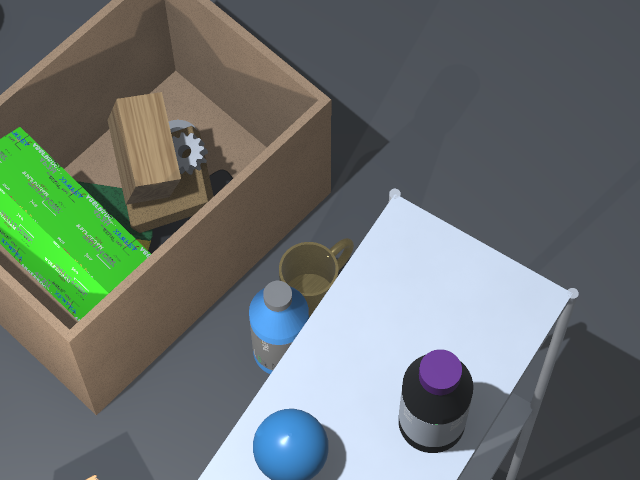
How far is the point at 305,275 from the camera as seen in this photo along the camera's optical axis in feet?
6.40

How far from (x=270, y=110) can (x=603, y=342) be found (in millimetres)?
459

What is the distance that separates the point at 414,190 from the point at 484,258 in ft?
2.11

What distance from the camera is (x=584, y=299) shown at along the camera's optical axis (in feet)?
6.37

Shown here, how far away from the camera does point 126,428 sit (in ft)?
6.16

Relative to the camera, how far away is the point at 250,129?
6.623 ft

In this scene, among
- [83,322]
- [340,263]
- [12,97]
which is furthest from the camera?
[340,263]

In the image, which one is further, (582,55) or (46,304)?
(582,55)

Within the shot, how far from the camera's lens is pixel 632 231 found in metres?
1.98

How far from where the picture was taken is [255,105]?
195.0cm

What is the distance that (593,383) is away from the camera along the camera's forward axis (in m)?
1.90

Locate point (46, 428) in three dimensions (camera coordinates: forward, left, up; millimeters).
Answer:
(1877, 303, -209)

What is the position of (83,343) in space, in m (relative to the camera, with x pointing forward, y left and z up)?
(1.714, 0.239, -0.105)

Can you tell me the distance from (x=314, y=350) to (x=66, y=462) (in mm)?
619

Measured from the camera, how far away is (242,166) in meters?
2.01

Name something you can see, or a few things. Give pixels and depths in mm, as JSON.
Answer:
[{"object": "bottle", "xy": [275, 322], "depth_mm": 1788}, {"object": "block", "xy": [143, 148], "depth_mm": 1816}]

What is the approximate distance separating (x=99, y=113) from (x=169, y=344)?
0.949ft

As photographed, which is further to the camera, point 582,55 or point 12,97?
point 582,55
